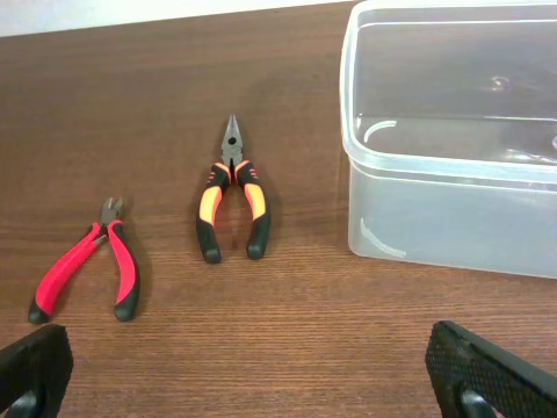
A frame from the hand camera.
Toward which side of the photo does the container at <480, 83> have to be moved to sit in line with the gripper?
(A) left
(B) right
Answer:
A
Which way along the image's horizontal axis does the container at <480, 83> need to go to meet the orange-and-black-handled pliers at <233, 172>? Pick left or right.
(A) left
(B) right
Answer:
A
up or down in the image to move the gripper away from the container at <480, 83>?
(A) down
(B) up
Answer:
A
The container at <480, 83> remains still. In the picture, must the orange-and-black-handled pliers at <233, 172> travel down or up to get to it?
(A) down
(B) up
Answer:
B
